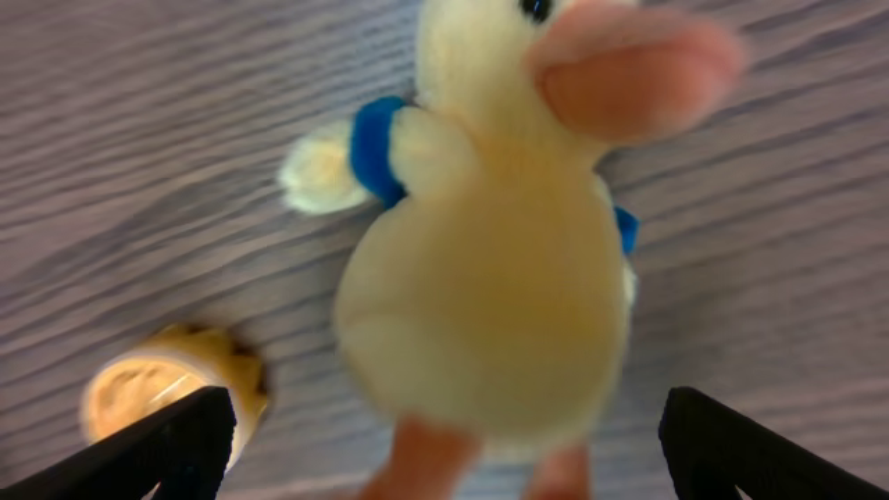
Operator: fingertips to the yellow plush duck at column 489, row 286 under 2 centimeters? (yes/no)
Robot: no
